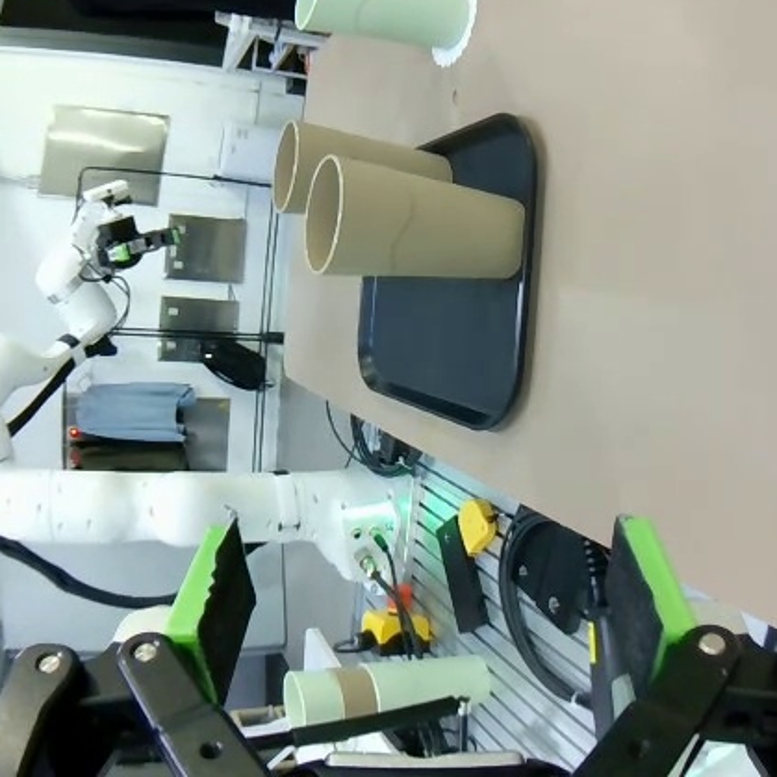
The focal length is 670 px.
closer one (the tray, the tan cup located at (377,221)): tan cup
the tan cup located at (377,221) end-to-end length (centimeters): 16.5
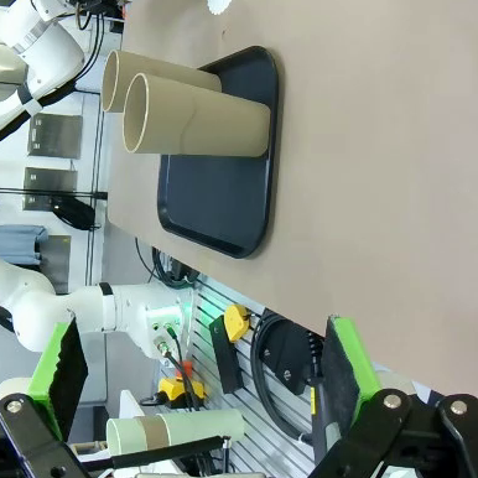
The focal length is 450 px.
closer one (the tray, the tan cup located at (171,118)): tan cup
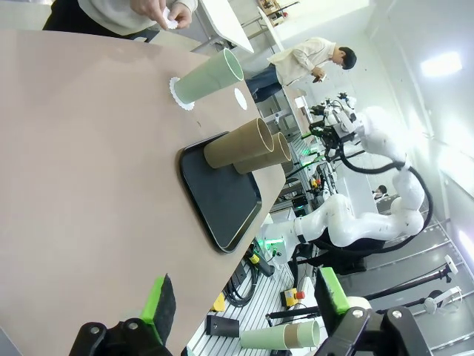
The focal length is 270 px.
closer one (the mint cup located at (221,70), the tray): mint cup
